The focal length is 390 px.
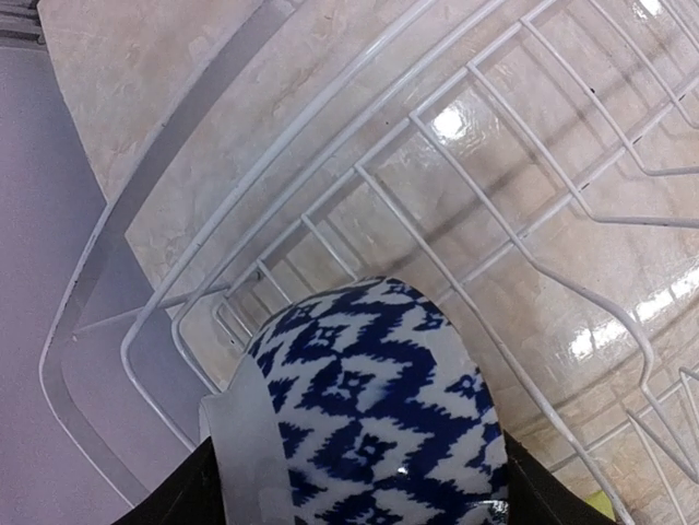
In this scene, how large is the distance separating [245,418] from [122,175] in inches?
7.92

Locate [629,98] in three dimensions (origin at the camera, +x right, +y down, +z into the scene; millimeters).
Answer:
(123, -72, 129)

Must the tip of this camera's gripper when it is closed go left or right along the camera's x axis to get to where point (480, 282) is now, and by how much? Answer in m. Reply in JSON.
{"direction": "right", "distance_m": 0.057}

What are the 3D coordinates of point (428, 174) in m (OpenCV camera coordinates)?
(0.034, -0.039, 0.164)

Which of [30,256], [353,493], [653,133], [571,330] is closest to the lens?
[353,493]

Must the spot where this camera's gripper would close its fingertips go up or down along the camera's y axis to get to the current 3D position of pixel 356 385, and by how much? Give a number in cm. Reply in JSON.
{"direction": "up", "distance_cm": 2.7}

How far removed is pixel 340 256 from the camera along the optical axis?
0.605 feet

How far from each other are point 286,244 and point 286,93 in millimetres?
74

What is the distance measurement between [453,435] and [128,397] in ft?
0.756

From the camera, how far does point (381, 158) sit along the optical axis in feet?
0.549

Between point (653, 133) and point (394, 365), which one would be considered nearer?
point (394, 365)

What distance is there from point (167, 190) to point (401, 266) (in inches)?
5.45

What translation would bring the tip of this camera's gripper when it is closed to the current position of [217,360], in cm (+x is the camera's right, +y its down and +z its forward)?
(-8.3, 0.9, 13.0)

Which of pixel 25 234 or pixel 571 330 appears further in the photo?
pixel 25 234

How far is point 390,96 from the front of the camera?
159mm

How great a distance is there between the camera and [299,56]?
0.540ft

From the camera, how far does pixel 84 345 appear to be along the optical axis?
0.208 metres

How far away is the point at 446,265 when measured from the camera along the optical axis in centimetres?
17.2

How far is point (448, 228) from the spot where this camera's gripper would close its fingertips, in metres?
0.107

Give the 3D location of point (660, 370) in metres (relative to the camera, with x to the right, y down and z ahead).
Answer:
(0.162, 0.056, 0.152)

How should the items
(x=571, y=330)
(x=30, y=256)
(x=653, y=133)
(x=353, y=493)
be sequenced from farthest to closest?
(x=30, y=256), (x=571, y=330), (x=653, y=133), (x=353, y=493)

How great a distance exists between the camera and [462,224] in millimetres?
165

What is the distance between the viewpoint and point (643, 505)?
17.0 cm

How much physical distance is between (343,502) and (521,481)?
3.8 centimetres

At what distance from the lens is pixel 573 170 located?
14.5 centimetres

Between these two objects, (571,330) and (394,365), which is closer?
(394,365)

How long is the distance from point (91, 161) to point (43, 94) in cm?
13.3
